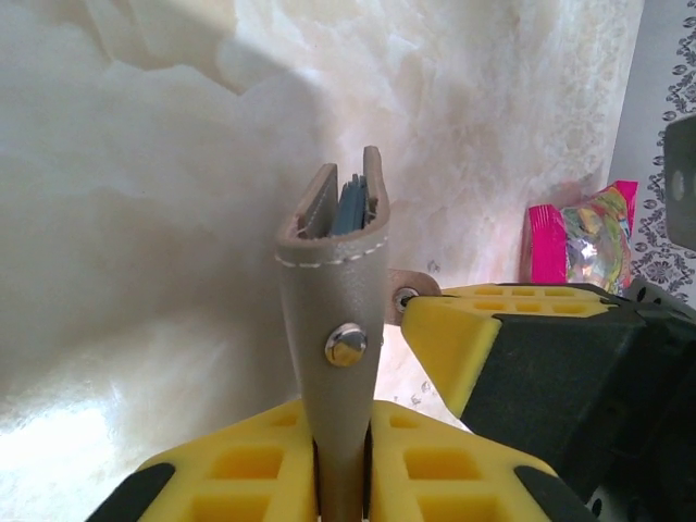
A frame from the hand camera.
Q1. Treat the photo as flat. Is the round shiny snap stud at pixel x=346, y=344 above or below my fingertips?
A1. above

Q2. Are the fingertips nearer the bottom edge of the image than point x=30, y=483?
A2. no

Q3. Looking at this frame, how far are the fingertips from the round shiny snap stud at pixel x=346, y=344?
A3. 1.6 in

